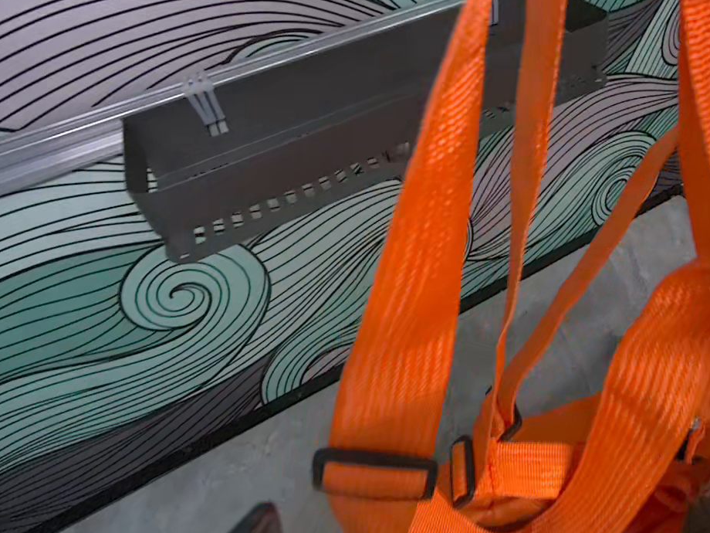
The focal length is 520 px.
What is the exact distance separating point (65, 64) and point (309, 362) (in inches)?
16.84

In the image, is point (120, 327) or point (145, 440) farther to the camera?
point (145, 440)

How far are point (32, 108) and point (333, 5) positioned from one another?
255 millimetres

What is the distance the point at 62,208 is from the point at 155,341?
0.580ft

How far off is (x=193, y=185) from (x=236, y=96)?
0.132 m

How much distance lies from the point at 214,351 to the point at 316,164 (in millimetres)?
360

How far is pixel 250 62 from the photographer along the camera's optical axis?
48.4 cm

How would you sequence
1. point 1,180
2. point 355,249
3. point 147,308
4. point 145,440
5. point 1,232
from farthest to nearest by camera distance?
point 145,440 > point 355,249 > point 147,308 > point 1,232 > point 1,180

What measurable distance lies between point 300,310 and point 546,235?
0.378 meters

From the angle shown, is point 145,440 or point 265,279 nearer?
point 265,279

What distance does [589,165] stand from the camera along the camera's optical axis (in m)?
0.716

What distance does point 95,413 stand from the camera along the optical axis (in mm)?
686

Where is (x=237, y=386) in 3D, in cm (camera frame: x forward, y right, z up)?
(73.3, -13.7, -14.0)

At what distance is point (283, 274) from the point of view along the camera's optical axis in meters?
0.661

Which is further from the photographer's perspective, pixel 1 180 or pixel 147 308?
pixel 147 308

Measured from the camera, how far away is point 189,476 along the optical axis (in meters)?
0.701

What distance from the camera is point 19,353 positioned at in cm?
61.4

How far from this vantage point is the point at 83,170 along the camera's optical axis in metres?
0.524

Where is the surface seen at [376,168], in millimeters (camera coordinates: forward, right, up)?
(417, 20, 73)

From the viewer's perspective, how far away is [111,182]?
1.765 ft

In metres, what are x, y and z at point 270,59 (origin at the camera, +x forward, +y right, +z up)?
(0.482, -0.070, 0.174)

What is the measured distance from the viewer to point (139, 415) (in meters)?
0.706

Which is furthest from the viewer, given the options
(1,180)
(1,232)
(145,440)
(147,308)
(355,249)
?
(145,440)
